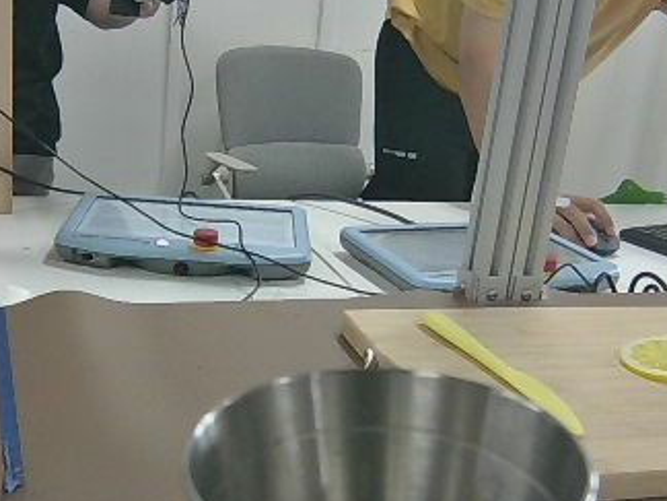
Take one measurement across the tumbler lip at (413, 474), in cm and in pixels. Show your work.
Actual size ≈ 8.0 cm
Opposite edges: (184, 474), (598, 474)
Apparent size = 598 − 184 = 414 px
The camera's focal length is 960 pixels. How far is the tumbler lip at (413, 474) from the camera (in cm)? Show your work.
Depth = focal length × actual size ÷ apparent size = 960 × 8.0 ÷ 414 = 18.6 cm
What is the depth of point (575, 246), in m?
1.246
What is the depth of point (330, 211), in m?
1.411
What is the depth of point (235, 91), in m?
2.399
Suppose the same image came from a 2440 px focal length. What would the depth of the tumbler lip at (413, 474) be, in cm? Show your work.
Depth = focal length × actual size ÷ apparent size = 2440 × 8.0 ÷ 414 = 47.1 cm
